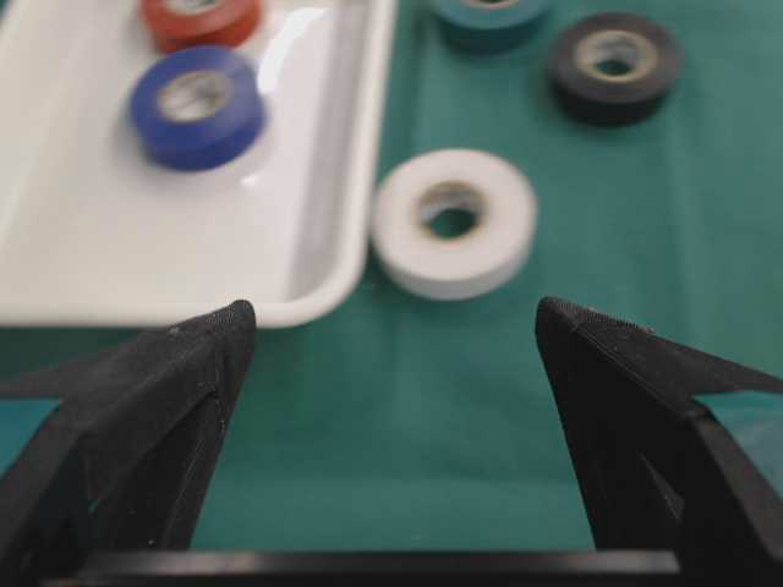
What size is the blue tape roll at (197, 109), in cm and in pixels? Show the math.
Actual size ≈ 6.8 cm
Edge pixels: (134, 125), (257, 93)
Size in the image = sqrt((257 - 134)^2 + (125 - 93)^2) = 127 px
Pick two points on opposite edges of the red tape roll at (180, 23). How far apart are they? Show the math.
Actual size ≈ 6.2 cm
Edge pixels: (148, 26), (256, 26)
Size in the image = 256 - 148 = 108 px
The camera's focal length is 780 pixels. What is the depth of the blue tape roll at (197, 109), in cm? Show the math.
Distance from the camera = focal length * actual size / size in the image = 780 * 6.8 / 127 = 41.8 cm
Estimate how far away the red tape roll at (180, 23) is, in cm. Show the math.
Distance from the camera = focal length * actual size / size in the image = 780 * 6.2 / 108 = 44.8 cm
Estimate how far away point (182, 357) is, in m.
0.122
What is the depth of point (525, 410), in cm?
33.5
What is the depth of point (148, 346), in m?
0.127
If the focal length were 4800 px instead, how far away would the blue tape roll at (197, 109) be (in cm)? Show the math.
Distance from the camera = focal length * actual size / size in the image = 4800 * 6.8 / 127 = 257.0 cm
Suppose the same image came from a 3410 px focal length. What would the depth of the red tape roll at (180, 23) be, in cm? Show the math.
Distance from the camera = focal length * actual size / size in the image = 3410 * 6.2 / 108 = 195.8 cm
